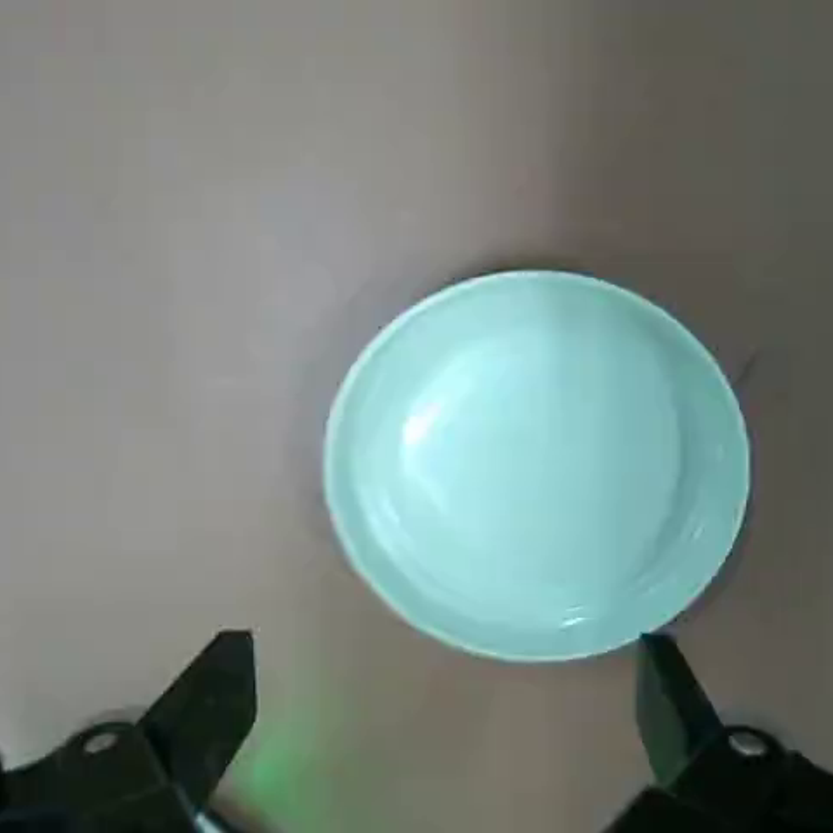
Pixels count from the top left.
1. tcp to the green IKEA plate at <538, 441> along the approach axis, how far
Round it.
18 cm
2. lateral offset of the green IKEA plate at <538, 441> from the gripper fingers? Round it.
right by 3 cm
